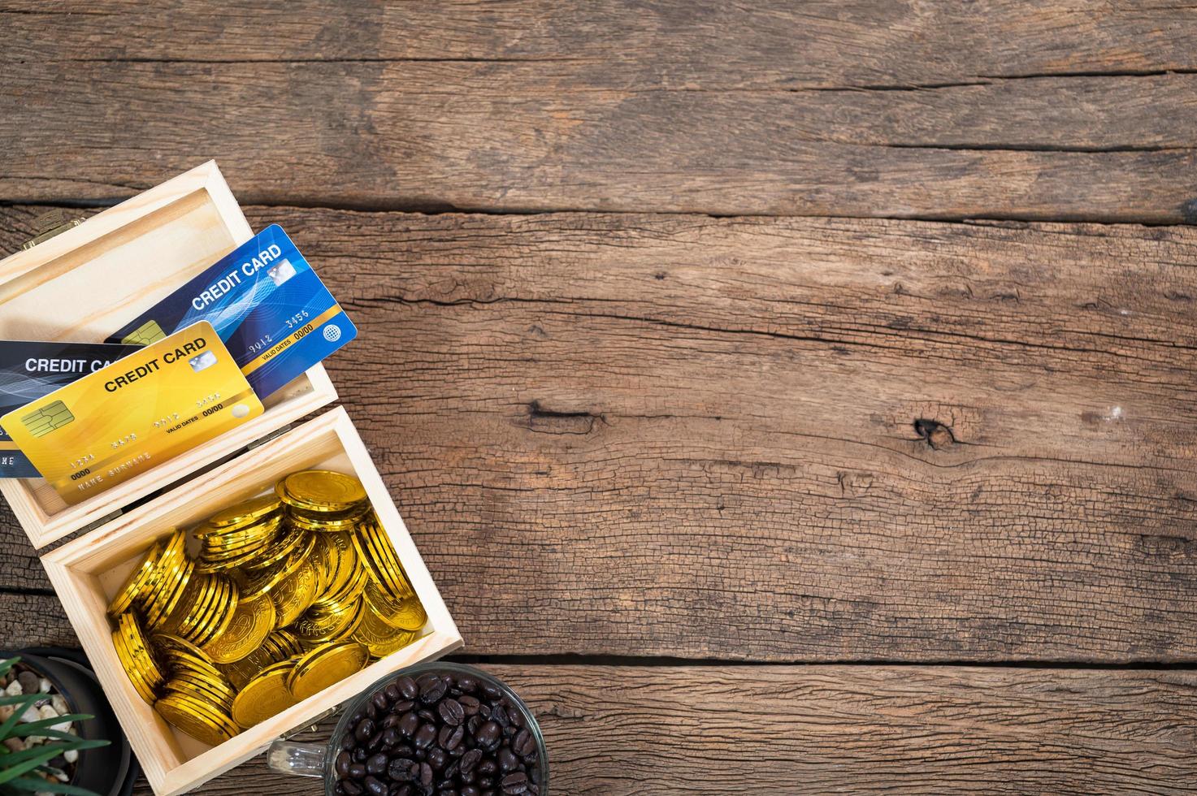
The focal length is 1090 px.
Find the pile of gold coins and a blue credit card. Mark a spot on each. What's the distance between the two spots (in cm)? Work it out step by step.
Pile of gold coins: pixel (263, 607), depth ≈ 49.7 cm
Blue credit card: pixel (254, 313), depth ≈ 47.6 cm
Difference across the image ≈ 13.3 cm
Depth difference = 49.7 − 47.6 = 2.1 cm
Total distance = √(difference across the image² + depth difference²) = √(13.3² + 2.1²) = 13.5 cm
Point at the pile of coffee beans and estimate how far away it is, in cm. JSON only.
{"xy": [440, 741], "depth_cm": 44.7}
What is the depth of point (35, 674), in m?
0.470
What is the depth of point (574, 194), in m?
0.590
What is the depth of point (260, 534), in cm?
48.6
